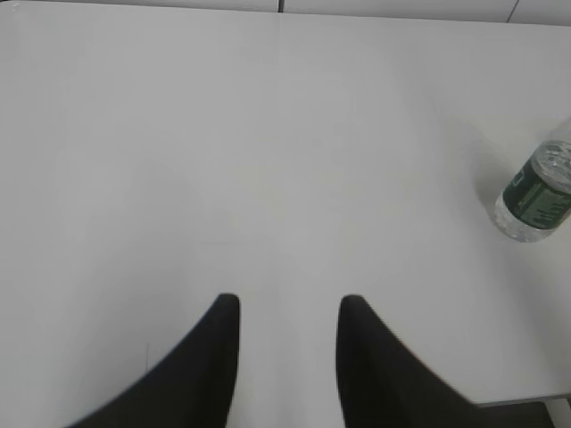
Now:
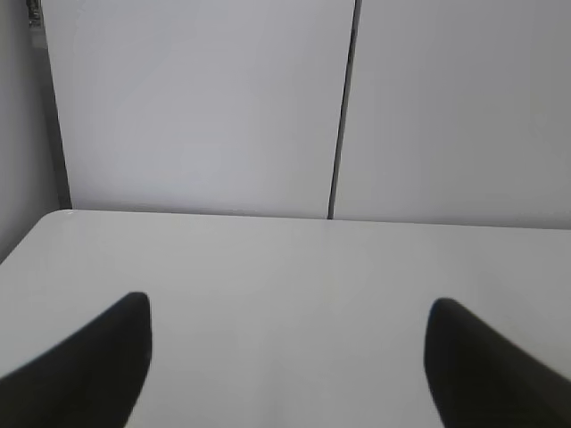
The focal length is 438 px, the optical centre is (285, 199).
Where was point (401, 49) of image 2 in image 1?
out of view
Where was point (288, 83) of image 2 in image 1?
out of view
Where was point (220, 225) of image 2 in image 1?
[172, 16]
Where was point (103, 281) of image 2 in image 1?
[67, 68]
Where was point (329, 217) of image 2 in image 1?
[280, 9]
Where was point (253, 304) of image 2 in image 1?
[209, 88]
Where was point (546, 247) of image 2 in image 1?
[477, 36]
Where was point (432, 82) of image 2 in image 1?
out of view
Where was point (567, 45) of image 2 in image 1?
out of view
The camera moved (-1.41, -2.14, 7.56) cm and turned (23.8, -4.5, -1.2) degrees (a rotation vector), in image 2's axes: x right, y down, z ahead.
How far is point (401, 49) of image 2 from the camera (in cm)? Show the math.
In image 1: out of view, so can't triangulate
Depth by eye ≈ 56.1 cm
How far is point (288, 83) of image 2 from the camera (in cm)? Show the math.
In image 1: out of view, so can't triangulate
Depth by eye ≈ 57.9 cm
